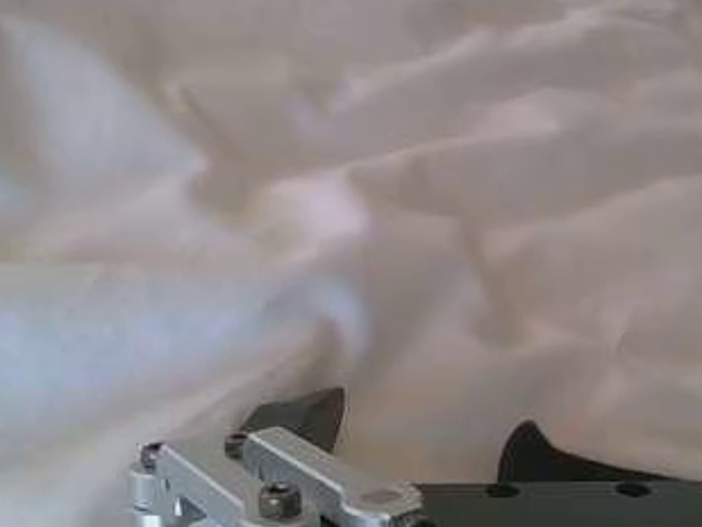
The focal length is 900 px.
Seen from the camera, the white sheet @ (226,98) lies at a depth of 34.4 cm.
Of the surface at (76,441) and the surface at (494,235), the one sitting further away is the surface at (494,235).
By my estimate, the surface at (89,344) is 20.3 cm from the camera.
